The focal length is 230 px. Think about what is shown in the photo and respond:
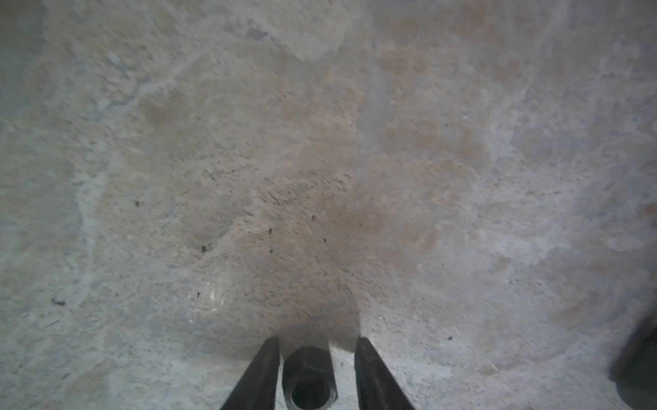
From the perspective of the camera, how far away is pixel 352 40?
0.07 meters

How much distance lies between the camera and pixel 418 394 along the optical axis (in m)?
0.10

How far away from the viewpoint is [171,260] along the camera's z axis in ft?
0.28

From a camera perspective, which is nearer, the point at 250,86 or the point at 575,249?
the point at 250,86

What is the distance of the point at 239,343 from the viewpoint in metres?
0.09

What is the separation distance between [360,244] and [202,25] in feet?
0.28

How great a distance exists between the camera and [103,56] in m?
0.07

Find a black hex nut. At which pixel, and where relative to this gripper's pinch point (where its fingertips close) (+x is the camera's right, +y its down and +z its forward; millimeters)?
(308,376), offset (-3, 5, -8)

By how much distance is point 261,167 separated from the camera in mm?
81

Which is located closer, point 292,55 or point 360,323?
point 292,55

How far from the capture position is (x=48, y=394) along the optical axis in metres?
0.09

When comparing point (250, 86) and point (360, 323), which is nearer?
point (250, 86)

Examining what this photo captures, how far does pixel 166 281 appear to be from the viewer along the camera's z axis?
0.285ft

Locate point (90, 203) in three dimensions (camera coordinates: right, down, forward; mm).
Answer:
(-79, -5, 79)

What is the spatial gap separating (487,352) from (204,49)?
159 millimetres

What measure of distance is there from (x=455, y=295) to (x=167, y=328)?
0.12 meters

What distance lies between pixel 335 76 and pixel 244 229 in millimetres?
59

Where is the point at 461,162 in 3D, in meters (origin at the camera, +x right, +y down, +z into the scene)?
(0.054, -0.019, 0.086)
